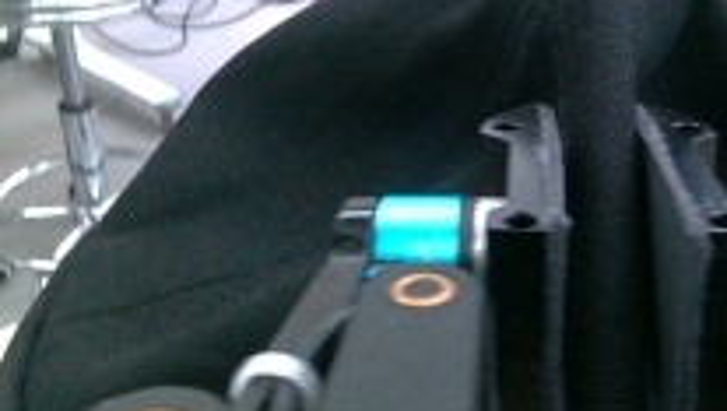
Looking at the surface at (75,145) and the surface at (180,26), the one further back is the surface at (180,26).
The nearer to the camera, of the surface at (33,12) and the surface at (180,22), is the surface at (33,12).
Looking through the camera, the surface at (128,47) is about 218 centimetres away.
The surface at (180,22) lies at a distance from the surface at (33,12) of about 135 centimetres.
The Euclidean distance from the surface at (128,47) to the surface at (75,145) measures 99 centimetres.
